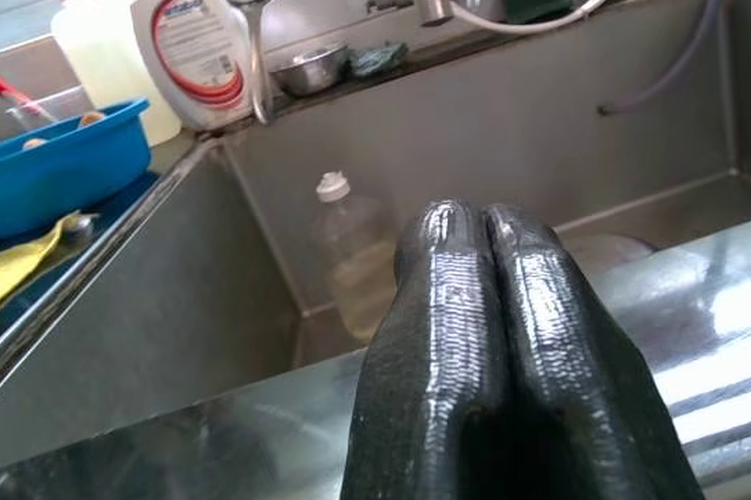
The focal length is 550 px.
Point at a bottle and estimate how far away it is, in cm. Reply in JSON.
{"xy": [93, 33], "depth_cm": 51.5}
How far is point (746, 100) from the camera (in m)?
0.55
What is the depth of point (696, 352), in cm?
12.3
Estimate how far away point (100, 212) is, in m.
0.38
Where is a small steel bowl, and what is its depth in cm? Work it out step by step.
Pixel: (315, 69)
Edge pixels: (278, 85), (348, 57)
Size in pixels = √((348 − 278)² + (85 − 57)²) = 75 px
True size ≈ 7.4 cm
Distance = focal length × true size ÷ size in pixels = 550 × 7.4 ÷ 75 = 54.3 cm
